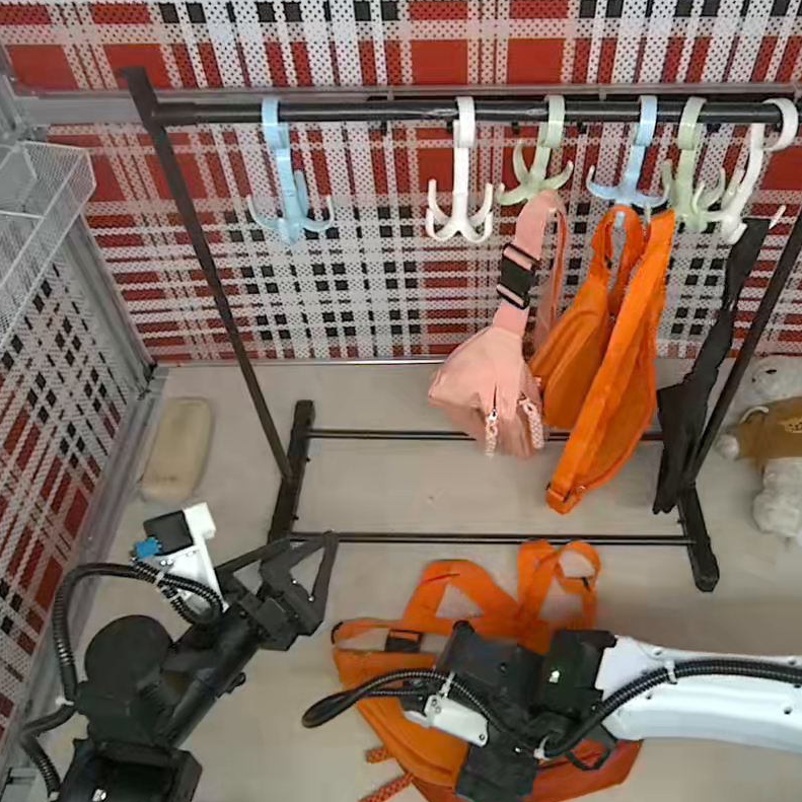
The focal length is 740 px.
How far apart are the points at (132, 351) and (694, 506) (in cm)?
90.8
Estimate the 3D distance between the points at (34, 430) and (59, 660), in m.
0.591
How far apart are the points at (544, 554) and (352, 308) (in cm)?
51.9
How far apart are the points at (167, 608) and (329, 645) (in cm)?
33.6
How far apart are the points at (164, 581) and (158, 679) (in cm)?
9.3
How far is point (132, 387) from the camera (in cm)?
126.4
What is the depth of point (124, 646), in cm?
52.1
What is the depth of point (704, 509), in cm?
103.8
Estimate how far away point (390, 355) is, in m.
1.289
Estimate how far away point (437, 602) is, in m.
0.967
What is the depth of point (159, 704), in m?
0.533
